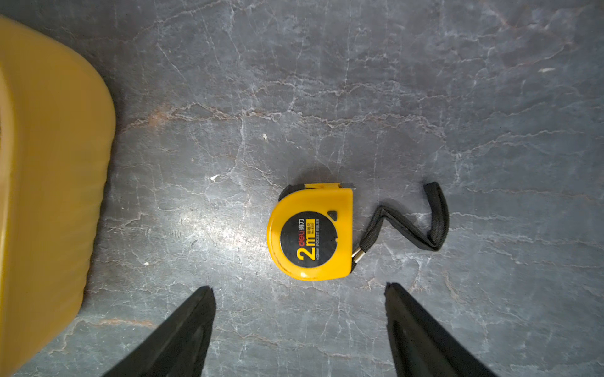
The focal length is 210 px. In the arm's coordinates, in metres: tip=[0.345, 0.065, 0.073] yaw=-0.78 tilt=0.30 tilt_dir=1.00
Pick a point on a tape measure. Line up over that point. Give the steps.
Tape measure: at (309, 229)
Going straight down, the gripper lands at: (303, 257)
Gap right in the image ~ 0.004 m
Gap up in the image ~ 0.018 m
Image right, in the arm's axes = (cos(yaw), sin(yaw)) = (cos(-0.78), sin(-0.78)) = (0.711, -0.703)
Image up, in the arm's axes = (-sin(yaw), cos(yaw)) = (0.703, 0.711)
Move = gap right * image right + gap up * image up = 0.004 * (0.711, -0.703) + 0.018 * (0.703, 0.711) = (0.015, 0.010) m
New position = tip + move = (0.345, 0.065) + (0.015, 0.010) = (0.360, 0.075) m
Distance to move = sqrt(0.015**2 + 0.010**2) = 0.018 m
Lined up before moving (within 0.02 m)? 0.018 < 0.02, so yes
